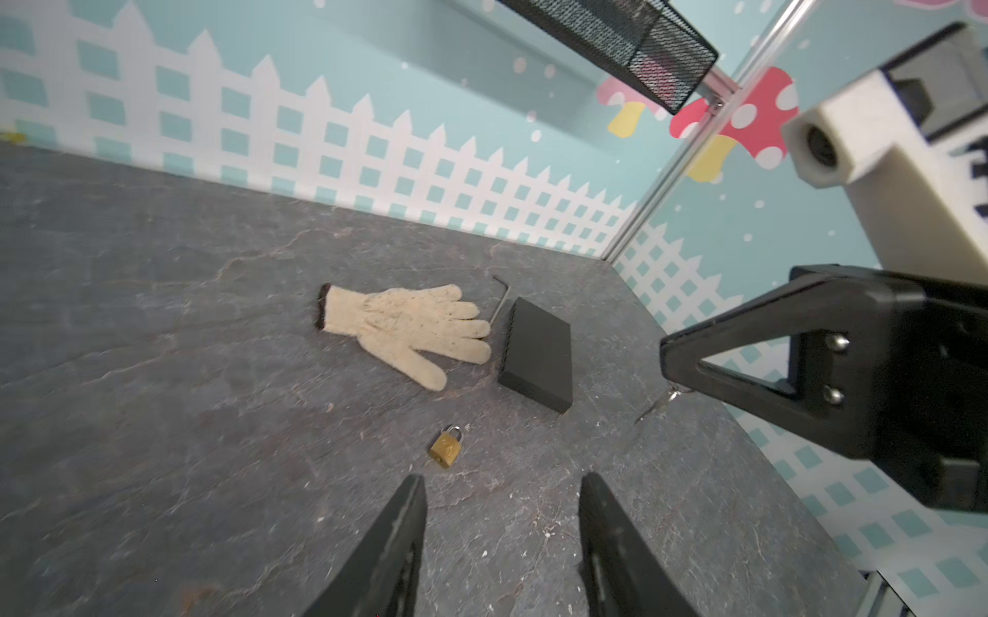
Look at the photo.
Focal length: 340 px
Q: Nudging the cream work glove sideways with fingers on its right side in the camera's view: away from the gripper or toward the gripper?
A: away from the gripper
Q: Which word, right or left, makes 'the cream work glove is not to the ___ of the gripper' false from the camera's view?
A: left
